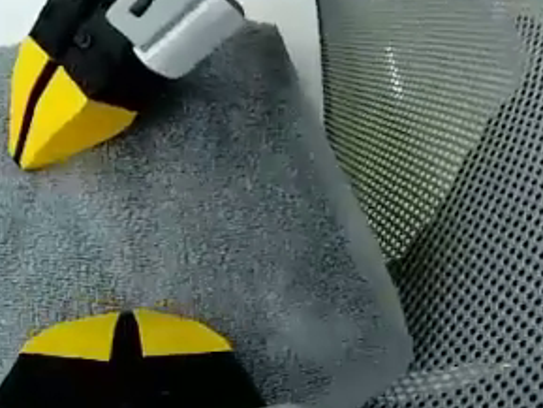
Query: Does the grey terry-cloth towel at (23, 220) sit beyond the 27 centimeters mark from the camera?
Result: Nope.
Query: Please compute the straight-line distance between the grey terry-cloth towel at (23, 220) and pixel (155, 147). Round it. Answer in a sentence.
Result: The straight-line distance between the grey terry-cloth towel at (23, 220) and pixel (155, 147) is 6 centimeters.
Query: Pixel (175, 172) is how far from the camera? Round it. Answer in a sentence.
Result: From the lens, pixel (175, 172) is about 14 centimeters away.
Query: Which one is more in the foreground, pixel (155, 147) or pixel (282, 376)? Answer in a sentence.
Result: Between pixel (155, 147) and pixel (282, 376), the lens is nearest to pixel (282, 376).
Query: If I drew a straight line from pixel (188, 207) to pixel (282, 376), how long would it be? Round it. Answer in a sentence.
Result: The direct distance between pixel (188, 207) and pixel (282, 376) works out to 6 centimeters.
